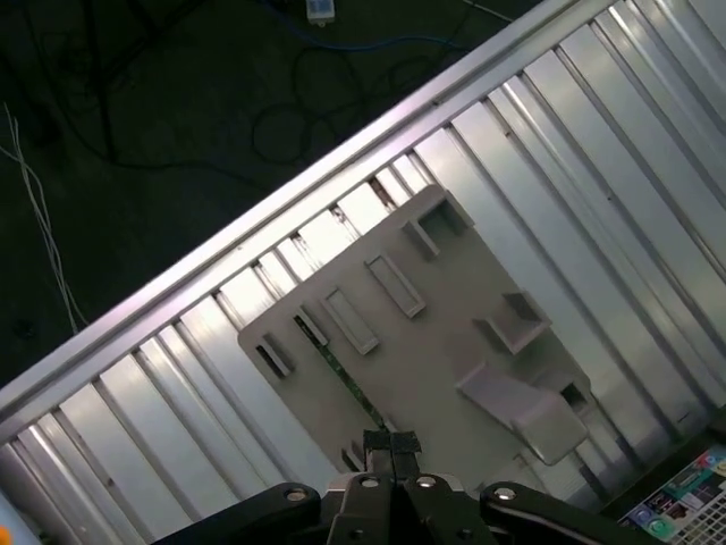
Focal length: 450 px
If I'm looking through this camera, how far away is pixel <573, 413> in cm? Answer: 22.9 cm
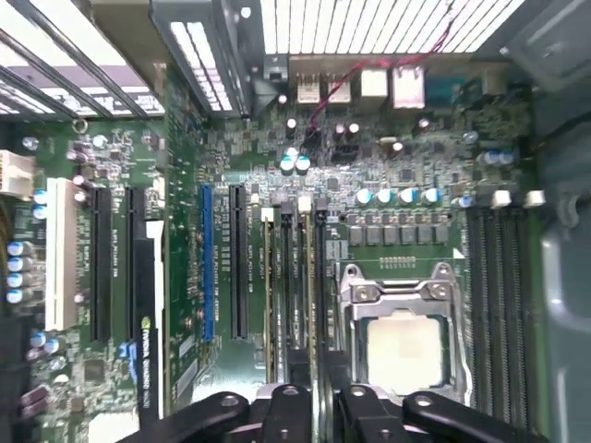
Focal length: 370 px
If I'm looking through this camera, how far away is pixel <368, 208> in cm? Answer: 22.4 cm
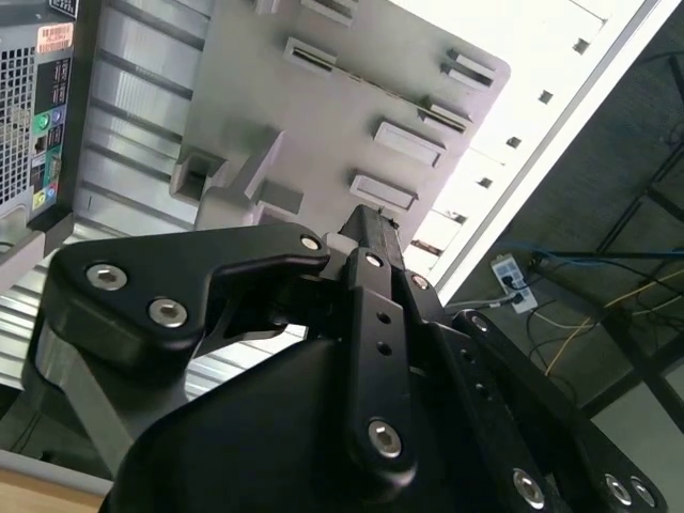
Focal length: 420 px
If I'm looking through this camera, how far away is pixel <549, 73> in cm? Answer: 31.8 cm
